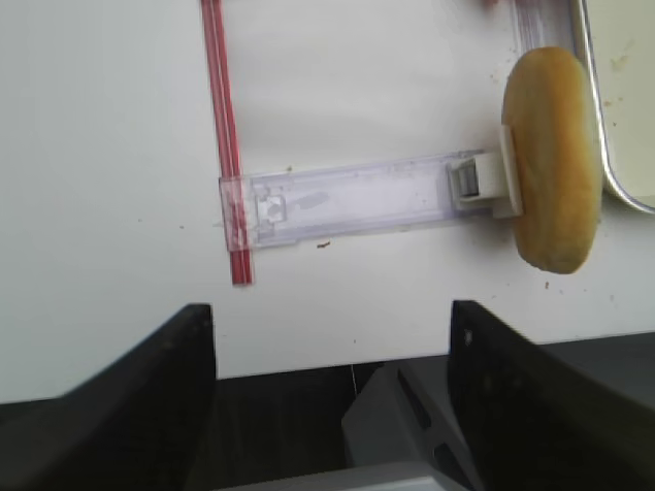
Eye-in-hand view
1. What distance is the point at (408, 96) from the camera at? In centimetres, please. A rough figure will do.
27
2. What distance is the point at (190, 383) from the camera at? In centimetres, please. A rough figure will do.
10
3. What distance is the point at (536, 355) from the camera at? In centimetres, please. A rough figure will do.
9
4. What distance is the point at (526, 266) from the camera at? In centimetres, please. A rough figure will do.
27
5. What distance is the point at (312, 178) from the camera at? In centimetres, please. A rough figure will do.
27
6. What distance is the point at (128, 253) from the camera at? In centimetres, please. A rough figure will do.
27
